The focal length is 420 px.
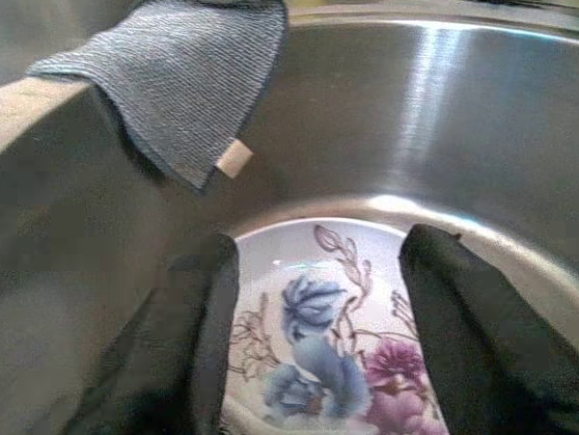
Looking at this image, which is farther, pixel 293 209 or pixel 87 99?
pixel 293 209

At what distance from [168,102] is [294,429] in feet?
0.653

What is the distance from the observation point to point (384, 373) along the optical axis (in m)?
0.242

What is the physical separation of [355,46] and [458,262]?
0.275m

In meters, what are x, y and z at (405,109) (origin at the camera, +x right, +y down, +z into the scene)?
(0.091, -0.085, 0.334)

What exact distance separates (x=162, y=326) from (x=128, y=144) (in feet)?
0.679

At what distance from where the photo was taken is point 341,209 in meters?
0.378

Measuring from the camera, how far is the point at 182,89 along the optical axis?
25.9 centimetres

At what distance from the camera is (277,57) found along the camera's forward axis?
302mm

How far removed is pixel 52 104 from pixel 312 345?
0.631ft

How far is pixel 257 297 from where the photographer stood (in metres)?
0.279

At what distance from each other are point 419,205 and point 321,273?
5.19 inches

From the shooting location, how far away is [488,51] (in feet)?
1.006

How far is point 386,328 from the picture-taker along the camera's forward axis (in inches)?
10.19

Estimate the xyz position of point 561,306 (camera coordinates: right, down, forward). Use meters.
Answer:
(0.201, 0.066, 0.313)

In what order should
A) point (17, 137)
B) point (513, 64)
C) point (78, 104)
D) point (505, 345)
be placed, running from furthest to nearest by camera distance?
1. point (513, 64)
2. point (78, 104)
3. point (17, 137)
4. point (505, 345)

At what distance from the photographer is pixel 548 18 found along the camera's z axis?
302mm

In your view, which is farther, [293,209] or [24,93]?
[293,209]

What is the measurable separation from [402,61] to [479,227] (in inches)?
5.75

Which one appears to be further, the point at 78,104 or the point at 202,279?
the point at 78,104

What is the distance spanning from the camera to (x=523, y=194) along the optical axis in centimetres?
32.3

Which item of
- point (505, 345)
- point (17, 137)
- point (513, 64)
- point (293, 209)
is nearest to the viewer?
point (505, 345)

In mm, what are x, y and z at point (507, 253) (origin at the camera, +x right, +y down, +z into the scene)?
(174, 29, 339)
